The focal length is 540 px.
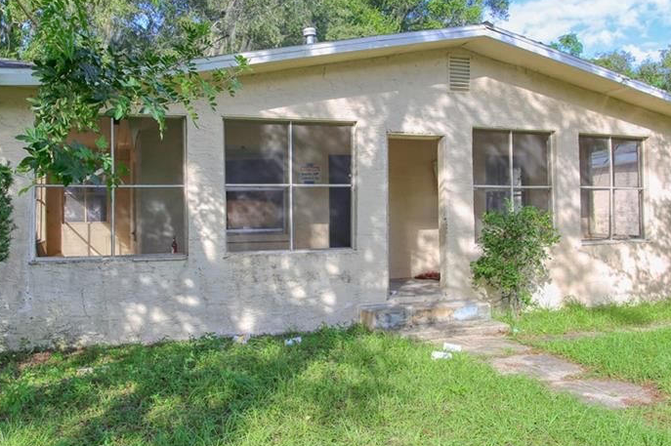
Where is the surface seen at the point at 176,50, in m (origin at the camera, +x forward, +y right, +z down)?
(3.61, -1.08, -1.18)

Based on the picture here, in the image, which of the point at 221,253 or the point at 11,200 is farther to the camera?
the point at 221,253

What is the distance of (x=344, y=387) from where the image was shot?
4.50 meters

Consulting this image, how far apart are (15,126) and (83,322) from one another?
7.31 ft

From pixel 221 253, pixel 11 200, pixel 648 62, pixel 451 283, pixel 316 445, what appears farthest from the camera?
pixel 648 62

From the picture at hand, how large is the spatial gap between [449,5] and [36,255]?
70.6ft

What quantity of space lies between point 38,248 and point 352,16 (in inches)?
650

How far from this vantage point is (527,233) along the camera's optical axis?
7167mm

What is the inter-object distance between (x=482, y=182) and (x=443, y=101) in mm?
1406

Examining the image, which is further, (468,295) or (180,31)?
(180,31)

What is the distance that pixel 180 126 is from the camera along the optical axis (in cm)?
632

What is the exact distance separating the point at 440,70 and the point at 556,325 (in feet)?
12.0

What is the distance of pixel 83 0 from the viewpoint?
3.91 meters

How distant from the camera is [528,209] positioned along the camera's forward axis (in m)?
7.26

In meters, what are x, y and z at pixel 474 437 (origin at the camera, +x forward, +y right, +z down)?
(3.61, 0.89, 1.38)

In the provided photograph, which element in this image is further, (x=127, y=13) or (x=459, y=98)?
(x=127, y=13)

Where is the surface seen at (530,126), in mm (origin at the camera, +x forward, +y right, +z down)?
(7957, 2827, -1412)

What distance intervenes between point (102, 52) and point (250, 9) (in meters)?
15.0

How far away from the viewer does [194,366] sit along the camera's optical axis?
5055mm

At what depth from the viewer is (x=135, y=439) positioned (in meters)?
3.48

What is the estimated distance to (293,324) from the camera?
21.9 feet

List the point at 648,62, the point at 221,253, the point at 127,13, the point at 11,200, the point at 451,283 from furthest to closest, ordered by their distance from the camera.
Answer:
the point at 648,62 > the point at 127,13 > the point at 451,283 > the point at 221,253 > the point at 11,200

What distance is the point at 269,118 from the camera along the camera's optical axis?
6510 millimetres
